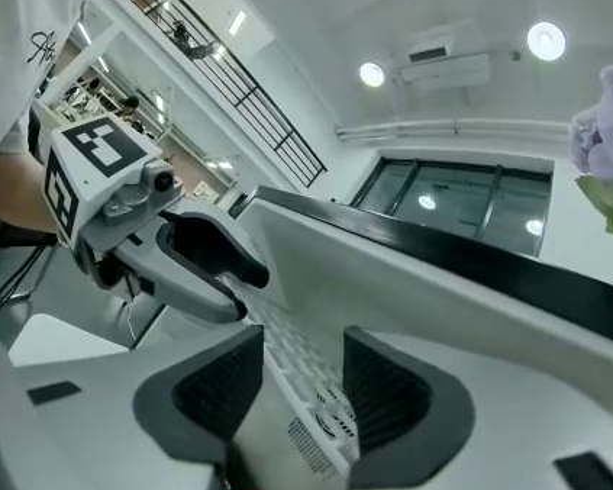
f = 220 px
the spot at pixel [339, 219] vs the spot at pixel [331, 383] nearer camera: spot at pixel [339, 219]
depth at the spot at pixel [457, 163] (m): 3.4
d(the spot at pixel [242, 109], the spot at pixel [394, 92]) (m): 3.1
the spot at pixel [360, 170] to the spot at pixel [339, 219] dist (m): 4.7
